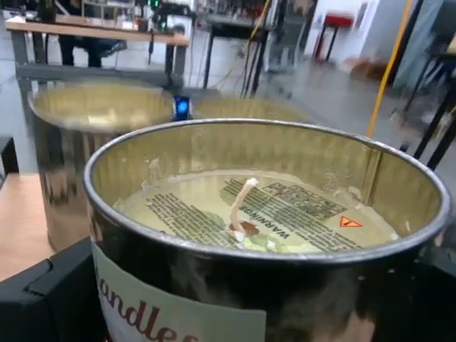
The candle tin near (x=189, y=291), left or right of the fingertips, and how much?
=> 0.012 m to the left
